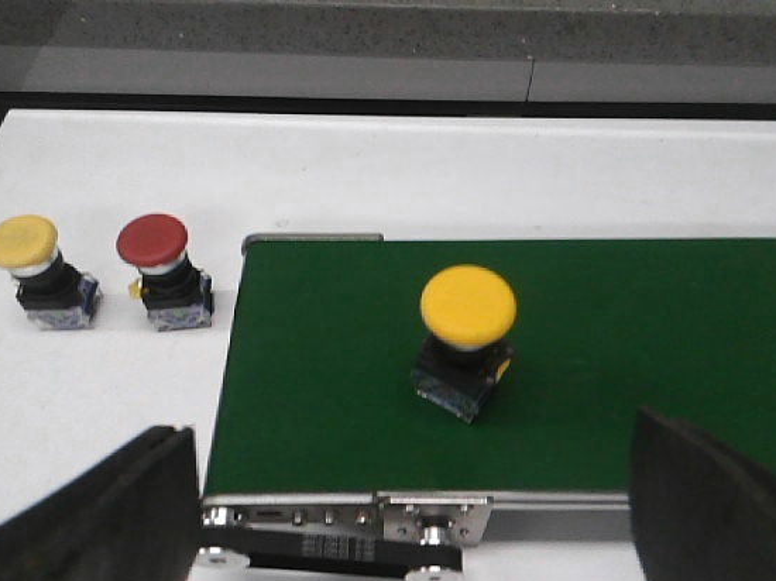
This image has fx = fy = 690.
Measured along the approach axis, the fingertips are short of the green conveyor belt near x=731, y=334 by 9.0 inches.
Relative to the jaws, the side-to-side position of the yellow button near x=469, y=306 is 1.0 inches right.
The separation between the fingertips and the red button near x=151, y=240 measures 12.2 inches.
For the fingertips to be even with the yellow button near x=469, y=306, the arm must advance 6.8 inches.
